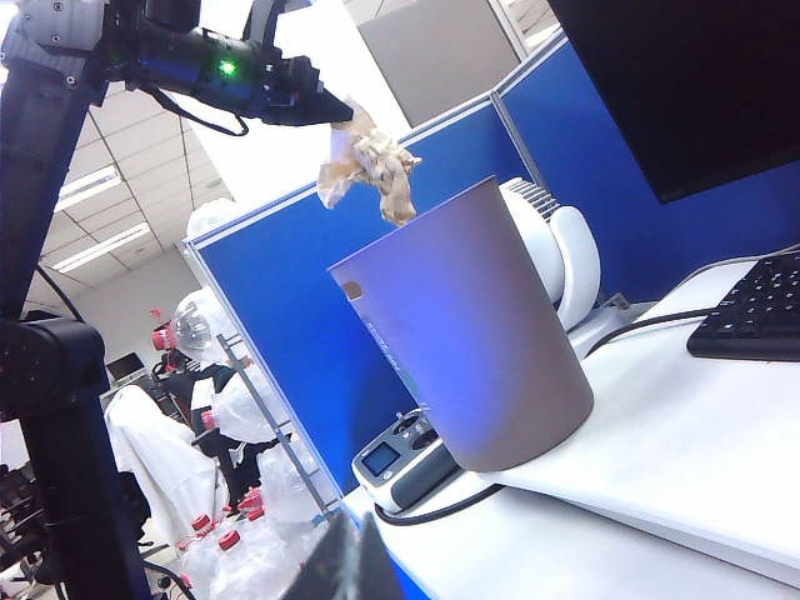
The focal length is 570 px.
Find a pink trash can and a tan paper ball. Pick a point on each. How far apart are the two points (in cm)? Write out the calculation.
Pink trash can: pixel (469, 339), depth ≈ 52.2 cm
Tan paper ball: pixel (369, 161), depth ≈ 56.4 cm
Offset across the image ≈ 19.7 cm
Depth offset = 56.4 − 52.2 = 4.2 cm
Total distance = √(offset across the image² + depth offset²) = √(19.7² + 4.2²) = 20.1 cm
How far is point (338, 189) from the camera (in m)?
0.58
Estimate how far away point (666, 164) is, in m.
0.62
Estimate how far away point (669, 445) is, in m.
0.46
